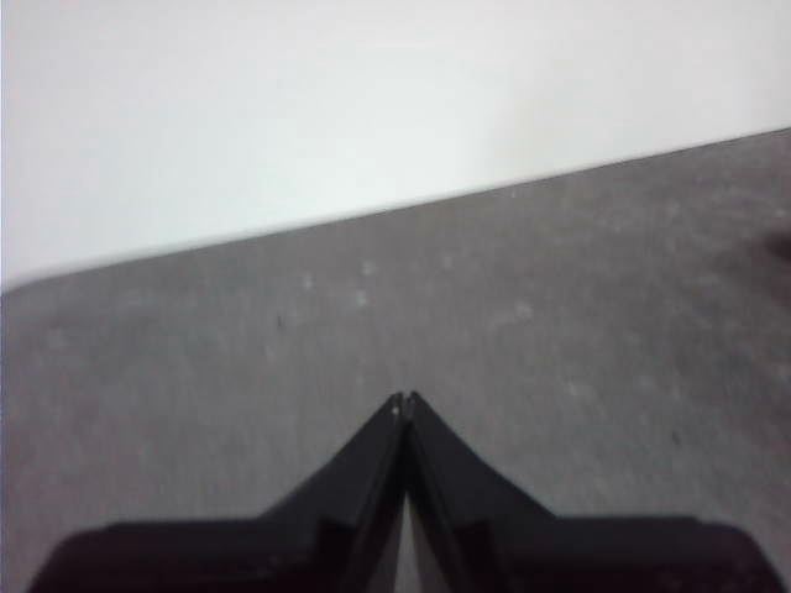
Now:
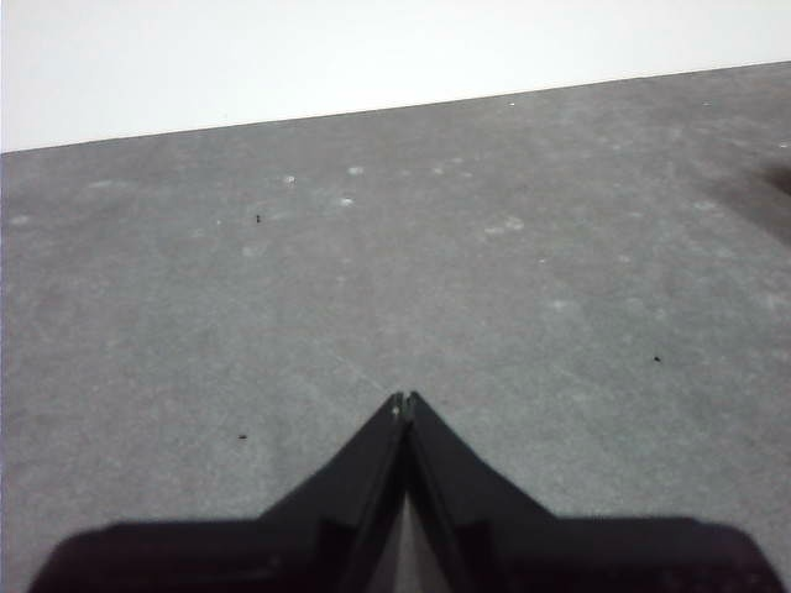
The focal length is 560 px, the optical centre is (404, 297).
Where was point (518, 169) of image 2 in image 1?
[524, 257]
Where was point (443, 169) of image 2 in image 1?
[452, 262]
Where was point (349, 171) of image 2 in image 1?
[363, 271]
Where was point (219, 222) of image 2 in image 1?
[243, 329]
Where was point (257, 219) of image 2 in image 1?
[279, 323]
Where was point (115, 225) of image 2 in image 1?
[146, 339]
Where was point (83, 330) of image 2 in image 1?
[117, 445]
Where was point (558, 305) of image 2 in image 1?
[572, 390]
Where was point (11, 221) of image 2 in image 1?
[50, 343]
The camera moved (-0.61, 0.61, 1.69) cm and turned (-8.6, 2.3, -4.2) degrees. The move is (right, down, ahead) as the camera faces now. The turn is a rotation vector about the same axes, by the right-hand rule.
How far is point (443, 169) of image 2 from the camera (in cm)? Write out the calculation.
In image 1: (452, 262)
Lens distortion: small
Without the rotation = (452, 262) rotated by (8.6, -2.3, 4.2) degrees = (436, 179)
Disparity in y = 179 - 169 = 10 px
Pixels from centre = 179 - 297 = -118 px
Depth = (focal length * move down - pixels from centre * move ahead) / disparity = (560 * 0.61 - (-118) * 1.69) / 10 = (341.6 - (-199.42)) / 10 = 541.02 / 10 = 54.1 cm
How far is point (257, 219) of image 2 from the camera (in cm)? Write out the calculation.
In image 1: (279, 323)
Lens distortion: small
Without the rotation = (279, 323) rotated by (8.6, -2.3, 4.2) degrees = (256, 228)
Disparity in y = 228 - 219 = 9 px, too small to triangulate
Depth: about 47.2 cm
